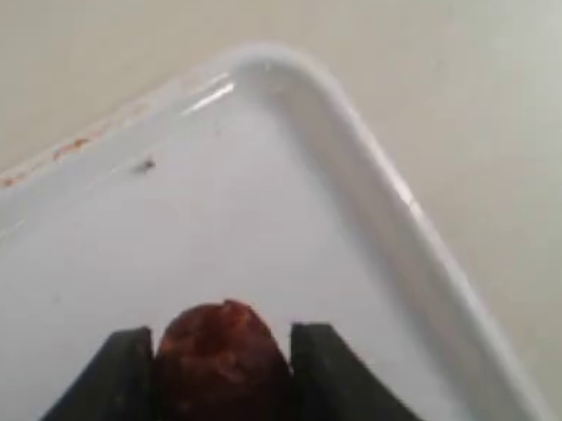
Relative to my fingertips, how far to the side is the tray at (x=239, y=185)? Right: 0.9 cm.
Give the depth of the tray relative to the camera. 24.4 cm.
